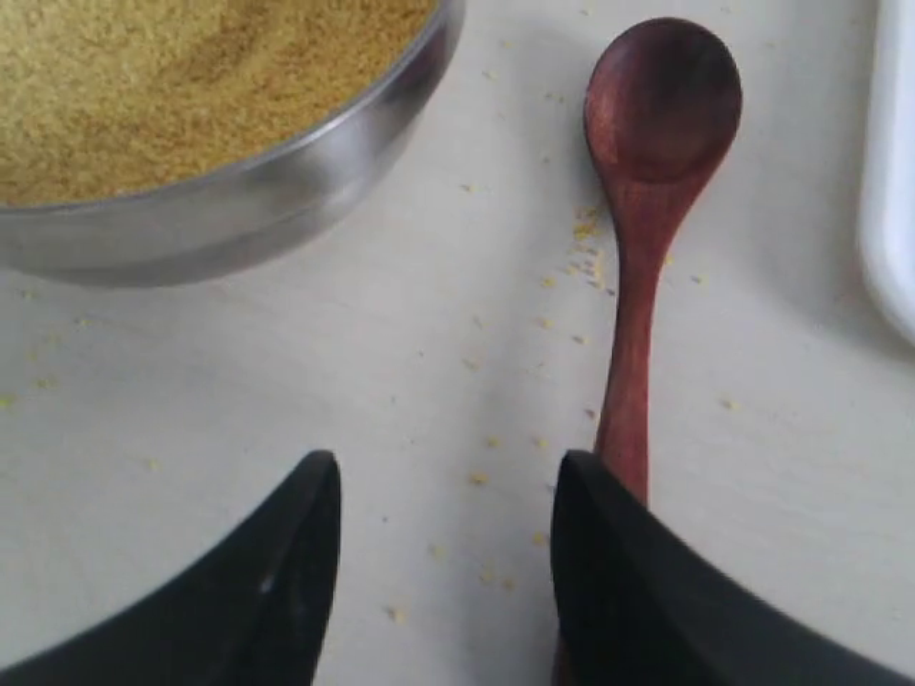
| alignment offset from the gripper axis to the steel bowl located at (218, 222) | Left 3.9 centimeters / up 4.4 centimeters. |
| lateral and vertical fingertip move to the white plastic tray located at (888, 189) | Right 11.3 centimeters / up 3.8 centimeters. |
| jaw tips to the white plastic tray located at (888, 189) forward along the gripper's axis | 8.0 centimeters. |
| the steel bowl located at (218, 222) depth (from camera) | 12.0 centimeters. |
